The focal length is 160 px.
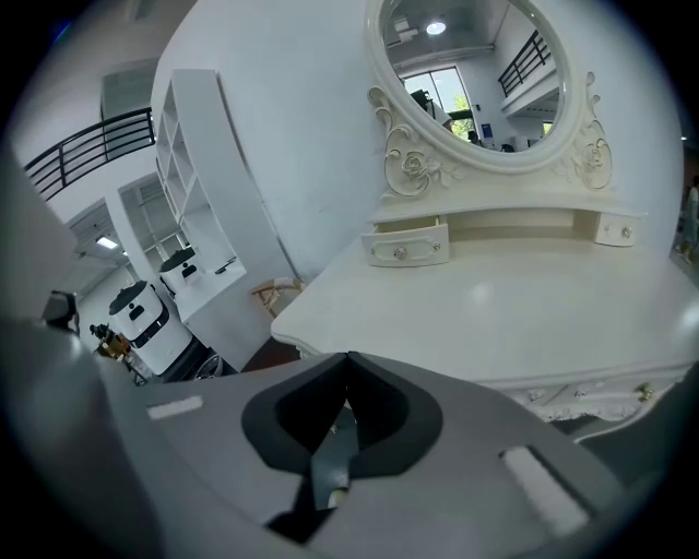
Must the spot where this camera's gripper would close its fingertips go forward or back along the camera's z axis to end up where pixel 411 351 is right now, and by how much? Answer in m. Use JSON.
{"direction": "forward", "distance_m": 0.094}

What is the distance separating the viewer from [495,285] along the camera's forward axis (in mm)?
231

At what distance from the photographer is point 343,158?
1.693 ft

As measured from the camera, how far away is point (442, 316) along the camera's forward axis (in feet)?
0.742

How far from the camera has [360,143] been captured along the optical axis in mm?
459

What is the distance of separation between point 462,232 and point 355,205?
1.269 feet

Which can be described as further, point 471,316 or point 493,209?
point 493,209

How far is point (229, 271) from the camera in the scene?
2.978 feet

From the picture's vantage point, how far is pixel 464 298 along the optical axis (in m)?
0.236

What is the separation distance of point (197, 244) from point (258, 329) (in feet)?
3.249

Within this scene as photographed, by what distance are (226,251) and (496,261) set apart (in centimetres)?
174.7

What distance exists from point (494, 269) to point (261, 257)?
944 mm

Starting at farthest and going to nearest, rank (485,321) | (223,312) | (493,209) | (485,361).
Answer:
(223,312) > (493,209) > (485,321) > (485,361)

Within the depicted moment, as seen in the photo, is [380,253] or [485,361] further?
[380,253]

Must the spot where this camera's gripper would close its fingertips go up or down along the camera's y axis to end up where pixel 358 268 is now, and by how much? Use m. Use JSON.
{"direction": "up", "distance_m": 0.077}

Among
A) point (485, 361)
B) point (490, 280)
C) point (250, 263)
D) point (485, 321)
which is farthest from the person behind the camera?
point (250, 263)

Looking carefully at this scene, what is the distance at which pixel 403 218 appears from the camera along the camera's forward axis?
361mm

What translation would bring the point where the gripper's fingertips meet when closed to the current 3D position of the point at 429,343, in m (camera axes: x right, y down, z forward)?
(0.114, 0.035, 0.093)

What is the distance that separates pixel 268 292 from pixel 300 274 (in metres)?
0.278

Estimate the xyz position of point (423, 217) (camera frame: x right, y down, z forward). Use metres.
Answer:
(0.171, -0.140, 0.355)

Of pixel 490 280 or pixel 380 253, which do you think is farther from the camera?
pixel 380 253

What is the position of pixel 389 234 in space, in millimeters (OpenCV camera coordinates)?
(81, -89, 327)

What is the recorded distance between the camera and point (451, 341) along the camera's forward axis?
0.625ft

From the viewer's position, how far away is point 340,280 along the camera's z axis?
38.7 cm

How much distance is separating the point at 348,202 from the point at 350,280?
380 millimetres

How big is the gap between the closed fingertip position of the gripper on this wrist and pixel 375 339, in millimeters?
139

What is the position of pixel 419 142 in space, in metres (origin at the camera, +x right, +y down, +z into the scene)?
(0.183, -0.353, 0.341)
